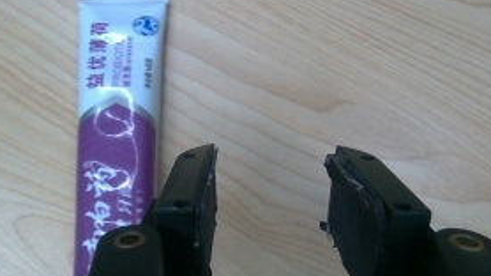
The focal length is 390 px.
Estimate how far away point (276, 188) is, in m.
0.181
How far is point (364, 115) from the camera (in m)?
0.193
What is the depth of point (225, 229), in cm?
17.5
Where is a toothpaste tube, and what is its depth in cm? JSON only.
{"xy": [122, 23], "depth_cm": 18.7}
